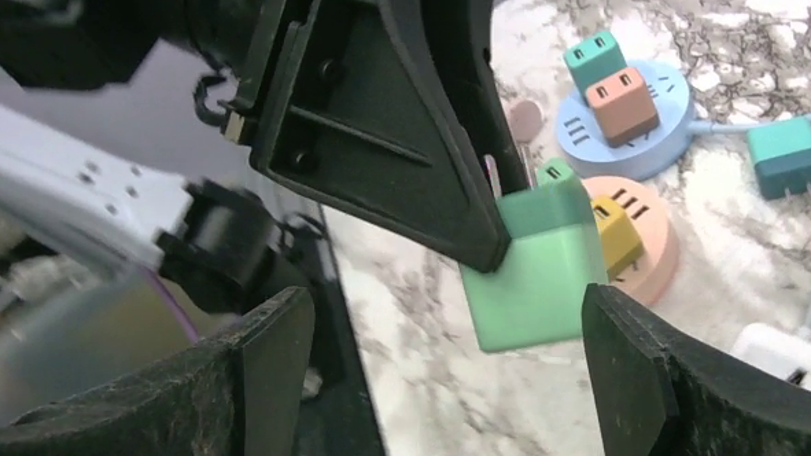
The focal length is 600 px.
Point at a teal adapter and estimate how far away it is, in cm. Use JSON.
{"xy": [526, 297], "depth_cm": 17.2}
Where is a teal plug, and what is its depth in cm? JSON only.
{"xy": [789, 157], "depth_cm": 37.8}
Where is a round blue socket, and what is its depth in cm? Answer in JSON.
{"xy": [648, 155], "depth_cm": 43.7}
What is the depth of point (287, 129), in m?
0.186
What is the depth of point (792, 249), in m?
0.371
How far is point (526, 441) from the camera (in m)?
0.382
